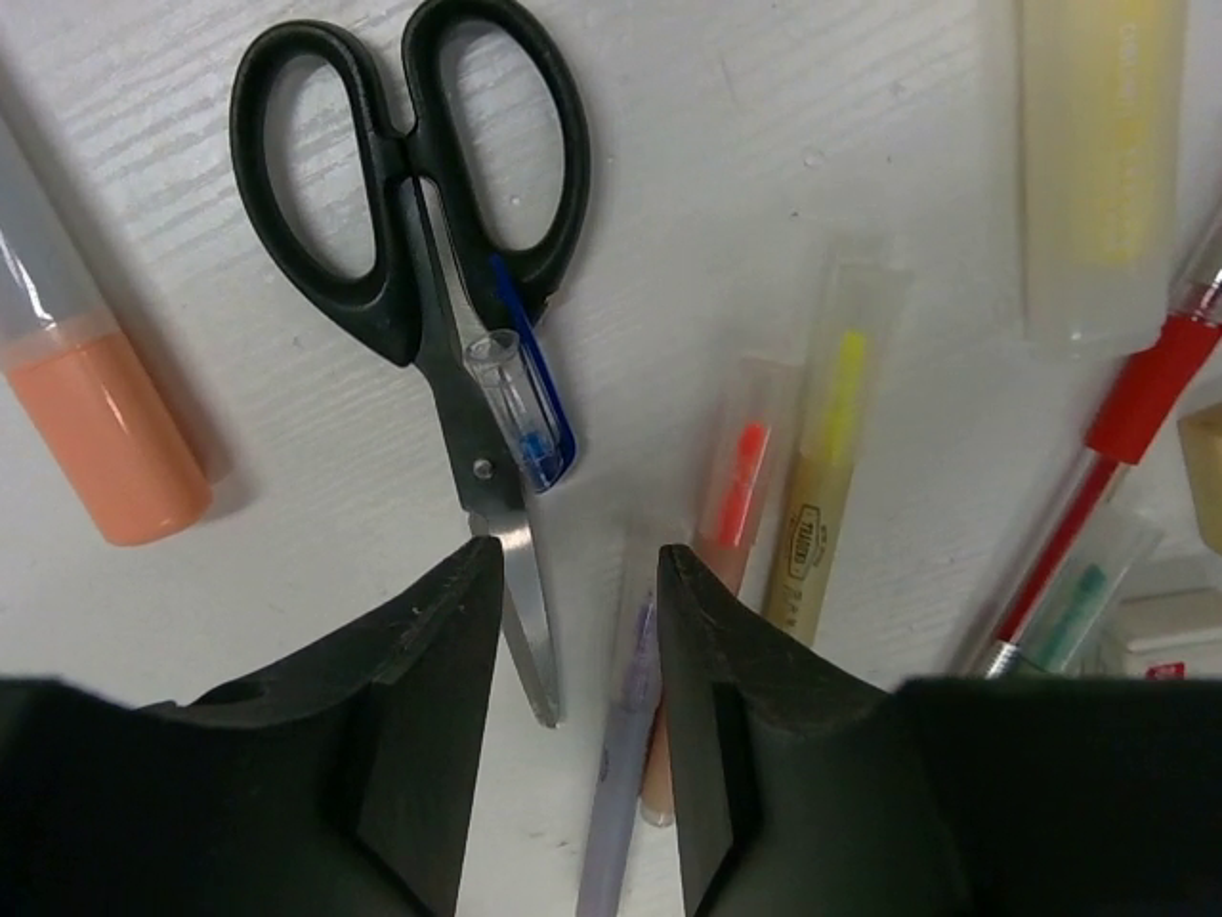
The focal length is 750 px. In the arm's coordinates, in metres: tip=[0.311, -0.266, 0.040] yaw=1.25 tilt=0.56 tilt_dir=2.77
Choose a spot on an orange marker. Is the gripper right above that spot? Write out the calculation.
Orange marker: at (73, 371)
Spot straight below the gripper: (576, 521)
Error right in the image ≈ -0.095 m
Error up in the image ≈ 0.037 m
Image right, in the arm's axes = (cos(yaw), sin(yaw)) = (cos(1.25), sin(1.25)) = (0.315, 0.949)
Image up, in the arm's axes = (-sin(yaw), cos(yaw)) = (-0.949, 0.315)
Move = error right · image right + error up · image up = -0.095 · (0.315, 0.949) + 0.037 · (-0.949, 0.315) = (-0.065, -0.079) m
Target = tip + move = (0.311, -0.266) + (-0.065, -0.079) = (0.246, -0.345) m
Length of the move = √((-0.065)² + (-0.079)²) = 0.102 m
Lined up (within 0.02 m)? 0.102 ≥ 0.02, so no
